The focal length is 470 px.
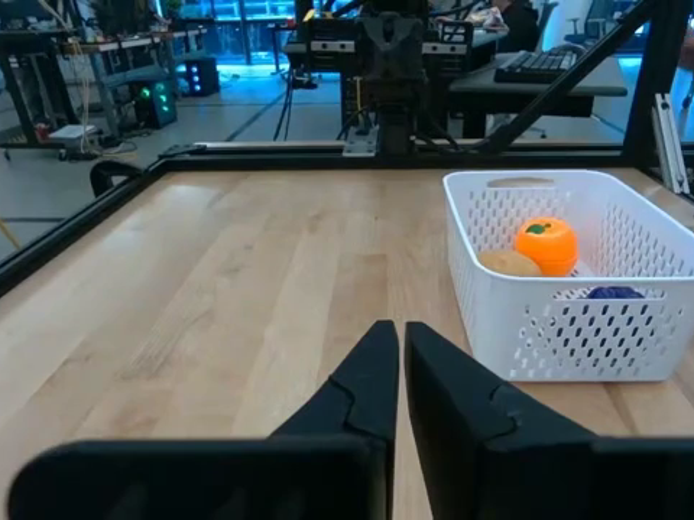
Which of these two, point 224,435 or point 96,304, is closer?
point 224,435

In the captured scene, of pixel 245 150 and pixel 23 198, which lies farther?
pixel 23 198

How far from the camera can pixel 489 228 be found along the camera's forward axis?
0.449 m

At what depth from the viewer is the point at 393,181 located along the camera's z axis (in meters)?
0.684

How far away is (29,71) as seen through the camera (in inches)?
149.31

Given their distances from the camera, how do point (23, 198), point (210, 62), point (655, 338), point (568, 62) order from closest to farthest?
point (655, 338) < point (568, 62) < point (23, 198) < point (210, 62)

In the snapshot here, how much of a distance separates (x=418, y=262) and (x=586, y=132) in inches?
26.60

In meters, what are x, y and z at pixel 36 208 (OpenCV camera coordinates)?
(-1.962, -0.325, 3.001)

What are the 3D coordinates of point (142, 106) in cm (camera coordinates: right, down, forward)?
(-174.7, -131.6, 404.7)

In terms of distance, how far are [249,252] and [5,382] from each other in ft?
0.776

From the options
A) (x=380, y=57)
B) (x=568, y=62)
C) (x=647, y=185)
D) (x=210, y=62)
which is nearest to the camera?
(x=380, y=57)

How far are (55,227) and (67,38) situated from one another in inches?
155.71

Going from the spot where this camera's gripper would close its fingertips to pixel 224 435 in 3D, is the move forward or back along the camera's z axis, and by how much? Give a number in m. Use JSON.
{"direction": "forward", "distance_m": 0.178}

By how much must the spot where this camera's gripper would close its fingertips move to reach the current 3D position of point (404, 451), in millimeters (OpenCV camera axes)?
(20, 92, 162)

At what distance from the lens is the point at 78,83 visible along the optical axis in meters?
3.943

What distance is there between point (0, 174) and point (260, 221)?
13.335 feet

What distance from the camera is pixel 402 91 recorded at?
0.676 m

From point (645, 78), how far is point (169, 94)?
4.205 meters

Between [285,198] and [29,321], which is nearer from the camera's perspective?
[29,321]

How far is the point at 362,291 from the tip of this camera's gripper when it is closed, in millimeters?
316

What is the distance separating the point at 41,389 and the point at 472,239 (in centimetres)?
37.4

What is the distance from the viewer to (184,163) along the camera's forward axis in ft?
2.522

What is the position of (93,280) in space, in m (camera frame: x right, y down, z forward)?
(-0.247, 0.021, 0.462)

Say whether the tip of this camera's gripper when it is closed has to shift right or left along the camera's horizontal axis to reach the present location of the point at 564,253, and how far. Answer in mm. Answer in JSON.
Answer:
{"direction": "right", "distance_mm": 173}

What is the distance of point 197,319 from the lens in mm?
396

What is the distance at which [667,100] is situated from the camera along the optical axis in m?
0.652

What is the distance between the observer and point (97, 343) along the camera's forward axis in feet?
1.227
